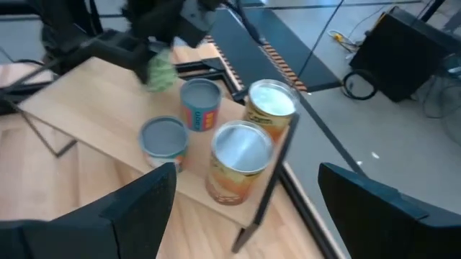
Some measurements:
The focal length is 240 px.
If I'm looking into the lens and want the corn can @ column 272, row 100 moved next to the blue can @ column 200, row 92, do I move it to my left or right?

Right

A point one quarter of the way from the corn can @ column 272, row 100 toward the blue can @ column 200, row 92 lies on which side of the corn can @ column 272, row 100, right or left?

Left

